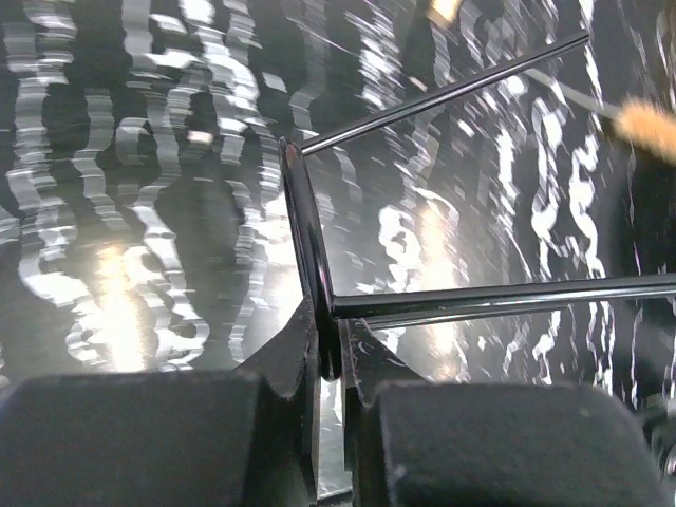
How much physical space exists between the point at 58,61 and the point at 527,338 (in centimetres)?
37.3

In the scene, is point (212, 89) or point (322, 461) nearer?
point (212, 89)

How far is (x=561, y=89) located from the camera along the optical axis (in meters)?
0.325

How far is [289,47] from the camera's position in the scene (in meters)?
0.264

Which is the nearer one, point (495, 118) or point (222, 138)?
point (222, 138)

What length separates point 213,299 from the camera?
26.3 centimetres

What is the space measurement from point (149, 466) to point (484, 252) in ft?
1.029

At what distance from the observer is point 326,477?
29.4cm

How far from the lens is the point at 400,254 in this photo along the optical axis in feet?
0.973

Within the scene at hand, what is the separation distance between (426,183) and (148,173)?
0.185m

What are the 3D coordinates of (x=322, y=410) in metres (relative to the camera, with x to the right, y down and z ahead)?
(-0.012, 0.107, 0.289)

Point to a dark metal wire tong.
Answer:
(304, 226)

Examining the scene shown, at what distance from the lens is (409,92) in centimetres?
28.9

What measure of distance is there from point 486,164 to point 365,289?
133 mm

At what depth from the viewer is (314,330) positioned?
0.380ft

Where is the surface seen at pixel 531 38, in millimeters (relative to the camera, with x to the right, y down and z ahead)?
(148, -169, 314)

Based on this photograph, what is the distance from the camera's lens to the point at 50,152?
0.231 metres

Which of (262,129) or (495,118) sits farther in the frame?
(495,118)
